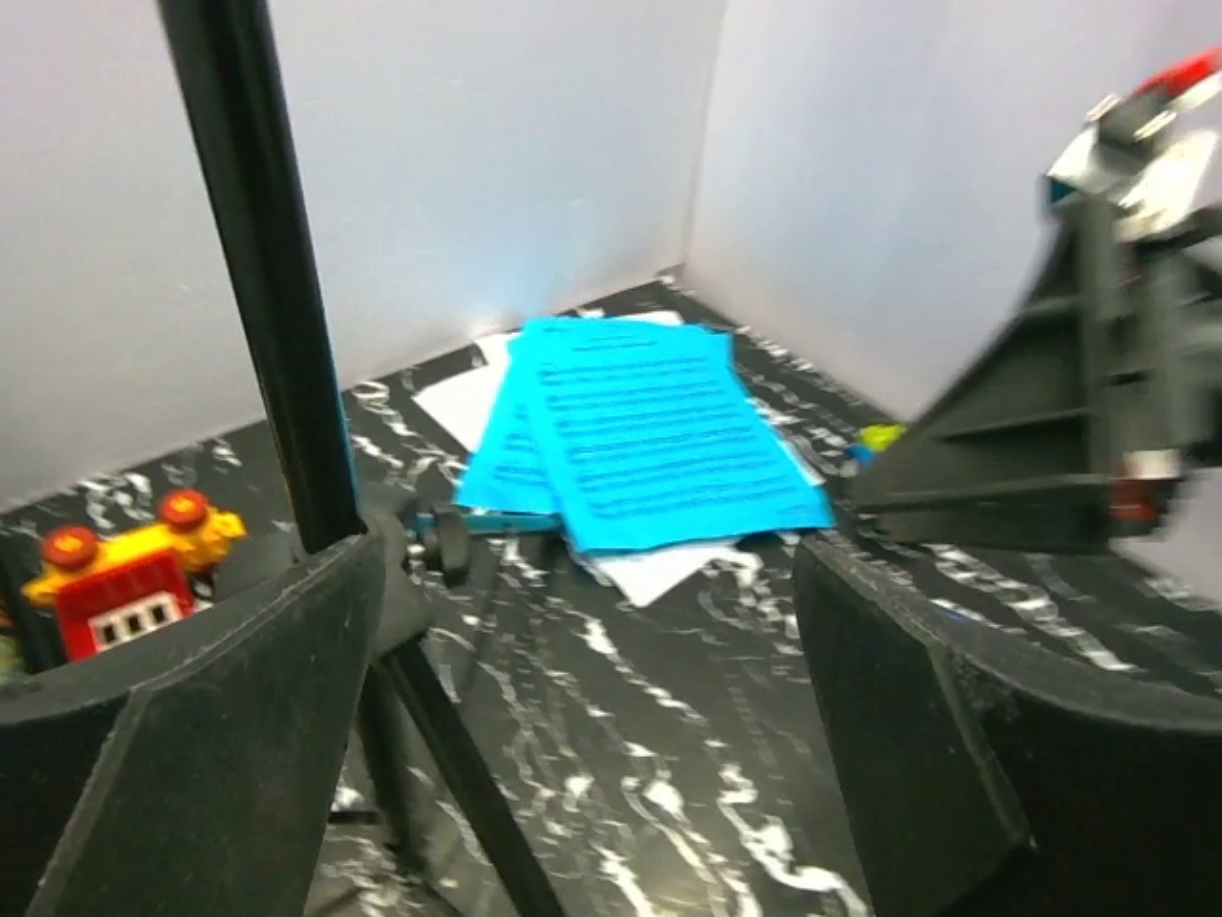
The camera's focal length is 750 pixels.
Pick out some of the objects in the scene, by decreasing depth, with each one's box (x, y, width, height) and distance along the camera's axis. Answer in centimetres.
- white paper: [414, 309, 319, 299]; 66.8 cm
- blue cloth: [458, 319, 374, 235]; 64.7 cm
- red yellow toy: [23, 489, 221, 172]; 45.1 cm
- black metal pole: [382, 640, 183, 277]; 22.6 cm
- black metal pole: [158, 0, 205, 552]; 13.7 cm

